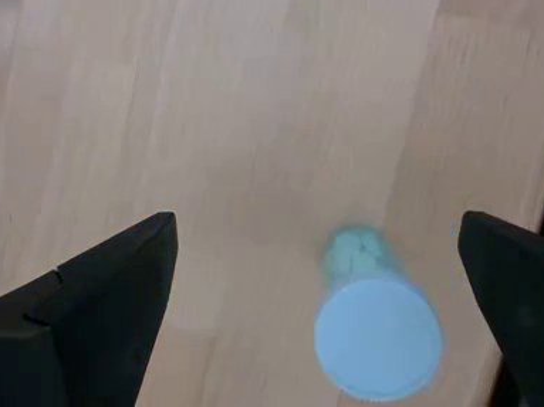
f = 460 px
the white-capped bottle vertical offset from gripper line, gripper frame: down 0.01 m
the white-capped bottle offset left or right of the jaws: right 0.01 m
